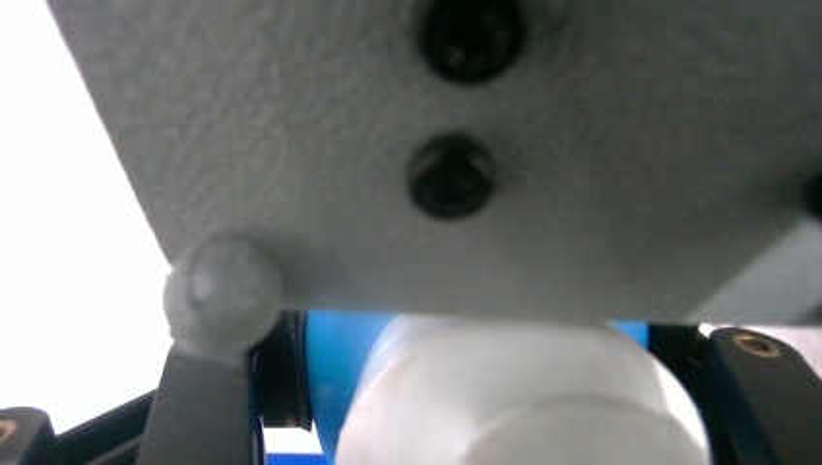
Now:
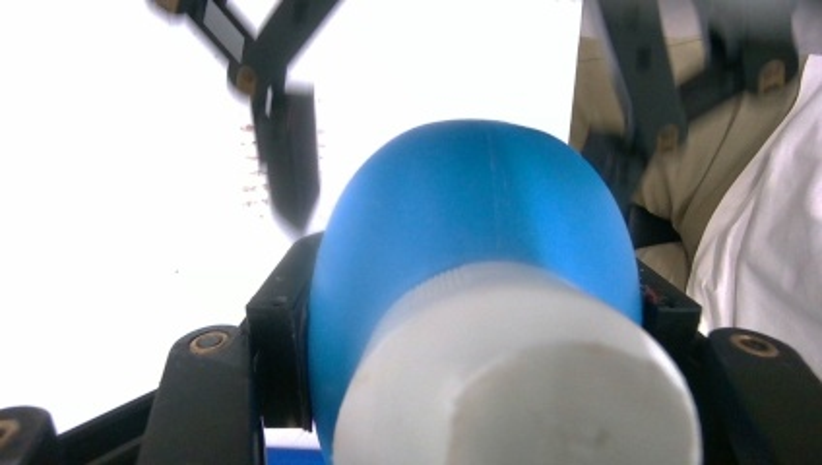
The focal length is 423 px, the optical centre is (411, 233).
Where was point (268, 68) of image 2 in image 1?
moved
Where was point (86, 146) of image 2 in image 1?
[66, 148]
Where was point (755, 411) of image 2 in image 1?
on the gripper
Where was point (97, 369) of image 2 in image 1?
[90, 380]
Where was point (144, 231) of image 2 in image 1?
[132, 237]
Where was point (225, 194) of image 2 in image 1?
hidden
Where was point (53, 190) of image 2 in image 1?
[33, 196]
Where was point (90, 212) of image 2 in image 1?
[73, 218]
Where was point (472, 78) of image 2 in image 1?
hidden
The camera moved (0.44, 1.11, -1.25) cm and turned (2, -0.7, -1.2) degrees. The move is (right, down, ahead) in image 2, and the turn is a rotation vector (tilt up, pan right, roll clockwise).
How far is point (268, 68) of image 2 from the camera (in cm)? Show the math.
Match in image 1: it moved, so can't triangulate
Depth ≈ 10.9 cm
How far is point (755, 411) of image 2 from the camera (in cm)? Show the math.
Match in image 1: it moves with the camera, so can't triangulate
Depth ≈ 5.4 cm
